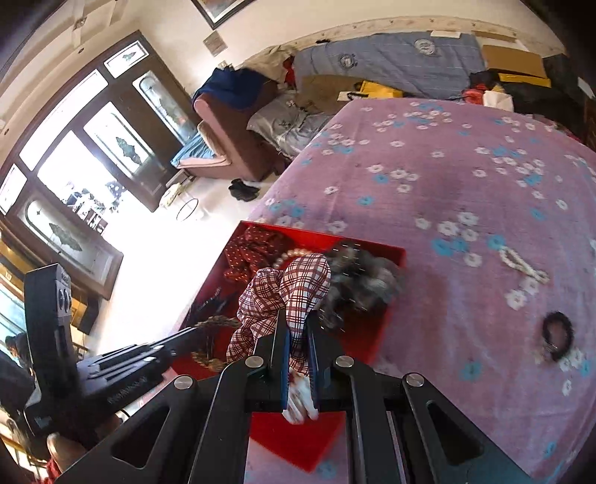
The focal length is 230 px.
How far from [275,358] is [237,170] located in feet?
6.69

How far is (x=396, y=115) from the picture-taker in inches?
16.09

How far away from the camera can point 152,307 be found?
1.69 meters

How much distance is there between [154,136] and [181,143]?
0.47 metres

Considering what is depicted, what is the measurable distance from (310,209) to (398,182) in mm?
142

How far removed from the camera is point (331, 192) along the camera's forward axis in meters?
0.35

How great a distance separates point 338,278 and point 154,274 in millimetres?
2254

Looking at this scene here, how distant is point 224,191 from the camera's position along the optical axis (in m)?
2.13

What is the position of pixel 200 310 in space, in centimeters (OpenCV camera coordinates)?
(-11.4, 6.5, 25.7)

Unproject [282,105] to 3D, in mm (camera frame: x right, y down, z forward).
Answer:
(-88, -1126, 1437)

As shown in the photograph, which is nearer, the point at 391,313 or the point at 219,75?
the point at 391,313

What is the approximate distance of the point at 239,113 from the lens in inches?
55.99

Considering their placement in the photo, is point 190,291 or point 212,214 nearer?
point 190,291

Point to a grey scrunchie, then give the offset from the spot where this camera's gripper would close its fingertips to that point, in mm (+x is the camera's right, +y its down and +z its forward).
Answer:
(357, 279), offset (55, -16, 69)

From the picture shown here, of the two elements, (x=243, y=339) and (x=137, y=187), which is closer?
(x=243, y=339)

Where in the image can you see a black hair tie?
(557, 334)

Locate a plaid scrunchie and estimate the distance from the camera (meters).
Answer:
(286, 294), 0.122 meters

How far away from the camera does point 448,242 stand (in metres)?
0.23

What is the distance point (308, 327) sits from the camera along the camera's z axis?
10.4 centimetres

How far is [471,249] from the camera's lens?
0.21 metres
